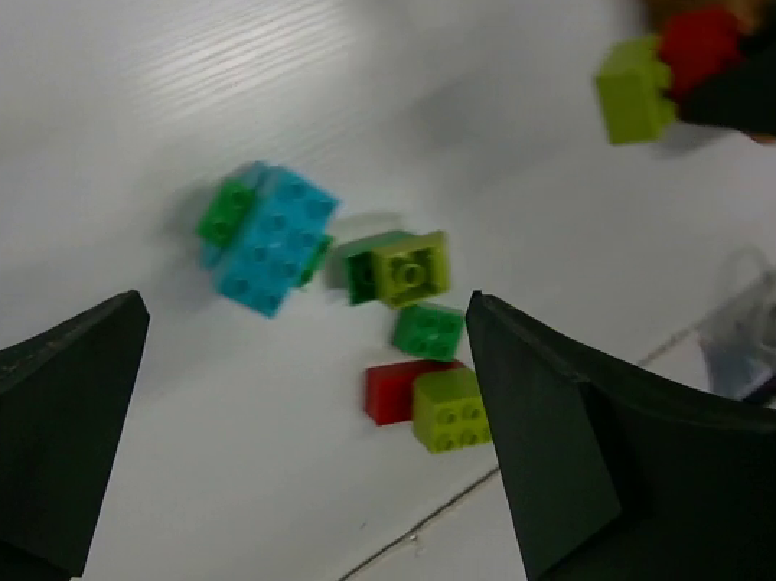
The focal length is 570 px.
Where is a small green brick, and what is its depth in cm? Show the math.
Pixel: (429, 329)
Edge pixels: (396, 323), (459, 339)
Size in the image = sqrt((459 - 396)^2 + (339 - 323)^2) = 65 px
Actual size ≈ 4.1 cm
Distance from the camera = focal length * actual size / size in the image = 570 * 4.1 / 65 = 36.0 cm
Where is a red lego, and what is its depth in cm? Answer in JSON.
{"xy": [390, 382], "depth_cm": 34.5}
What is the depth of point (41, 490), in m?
0.097
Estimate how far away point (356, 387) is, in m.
0.359
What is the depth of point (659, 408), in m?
0.072
